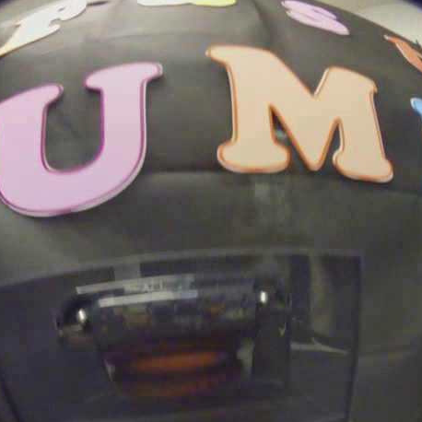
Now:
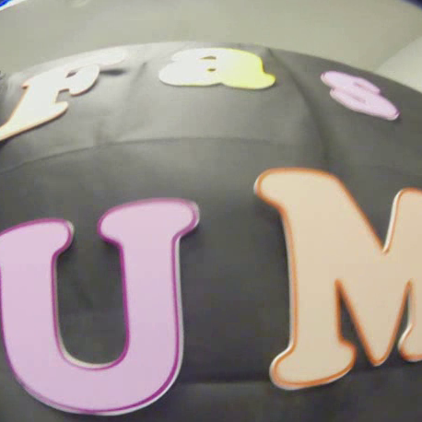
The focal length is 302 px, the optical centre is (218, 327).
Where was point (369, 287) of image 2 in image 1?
[300, 115]
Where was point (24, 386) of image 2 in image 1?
[9, 204]
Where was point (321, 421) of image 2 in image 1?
[268, 209]
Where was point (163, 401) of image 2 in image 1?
[131, 188]
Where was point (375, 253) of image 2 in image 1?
[306, 97]
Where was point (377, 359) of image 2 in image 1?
[312, 164]
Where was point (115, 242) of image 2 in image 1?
[97, 89]
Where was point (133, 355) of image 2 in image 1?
[105, 155]
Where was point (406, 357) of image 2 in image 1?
[341, 170]
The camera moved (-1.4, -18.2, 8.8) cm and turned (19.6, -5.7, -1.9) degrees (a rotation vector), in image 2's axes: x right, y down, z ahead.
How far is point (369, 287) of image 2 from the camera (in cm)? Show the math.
Same point in image 1: (300, 115)
Lens distortion: too large to triangulate
Depth by eye ≈ 35.1 cm
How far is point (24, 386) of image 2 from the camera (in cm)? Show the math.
Same point in image 1: (9, 204)
Lens distortion: too large to triangulate
Depth by eye ≈ 33.6 cm
